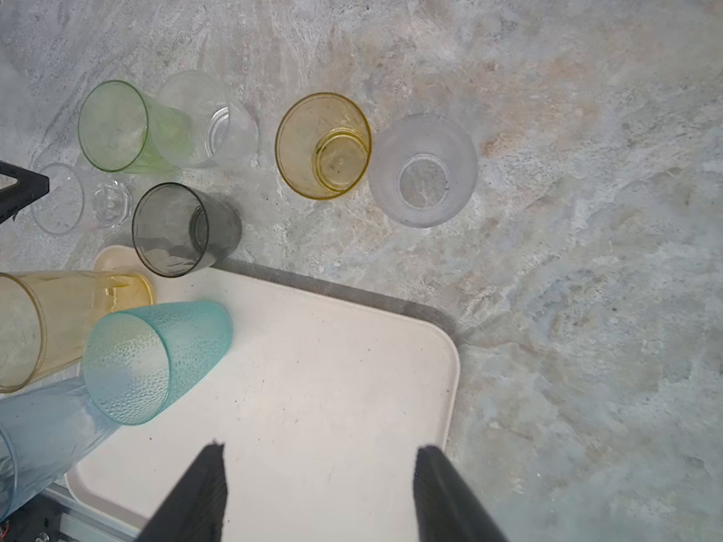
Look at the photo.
**Would the centre of the photo get closer to the pale blue tumbler at (152, 351) if the pale blue tumbler at (152, 351) were nudged slightly leftward?**
no

**In pixel coordinates, is x of the pale blue tumbler at (152, 351) minus x of the tall amber tumbler at (28, 316) positive or negative?**
positive

**Suppose the tall amber tumbler at (28, 316) is slid to the right in the camera's view while the gripper stays still. Relative to the gripper, is the tall amber tumbler at (28, 316) moving toward it or away from it?**
toward it

